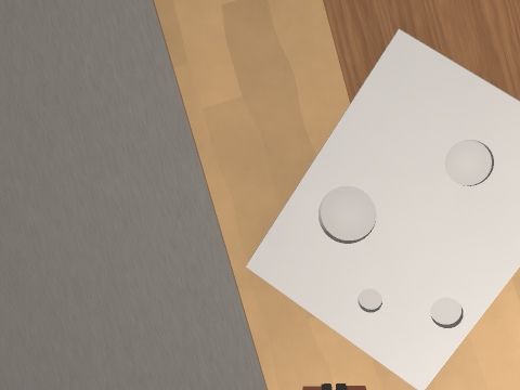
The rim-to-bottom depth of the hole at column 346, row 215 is 13 mm.
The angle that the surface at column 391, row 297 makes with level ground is 0 deg.
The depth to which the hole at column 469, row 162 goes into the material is 7 mm.
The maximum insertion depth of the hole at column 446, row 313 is 8 mm.
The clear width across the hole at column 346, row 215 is 43 mm.
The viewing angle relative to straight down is 17 deg.
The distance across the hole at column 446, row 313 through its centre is 23 mm.
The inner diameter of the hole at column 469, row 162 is 32 mm.
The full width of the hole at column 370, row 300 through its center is 18 mm.
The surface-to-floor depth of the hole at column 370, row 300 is 7 mm.
